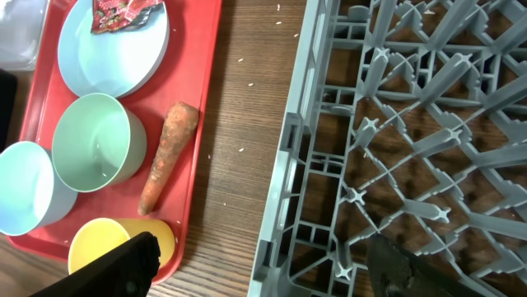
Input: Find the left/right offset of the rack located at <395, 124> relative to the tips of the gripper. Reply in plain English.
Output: 5.2 inches to the right.
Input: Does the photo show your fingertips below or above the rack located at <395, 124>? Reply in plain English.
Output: The fingertips appear below the rack located at <395, 124> in the photo.
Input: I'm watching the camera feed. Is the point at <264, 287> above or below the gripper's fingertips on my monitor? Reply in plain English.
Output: In the photo, the point at <264, 287> is below the gripper's fingertips.
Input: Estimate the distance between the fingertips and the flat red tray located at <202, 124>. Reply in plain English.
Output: 9.5 inches, roughly.
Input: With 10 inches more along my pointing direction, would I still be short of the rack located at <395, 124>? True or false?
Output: False
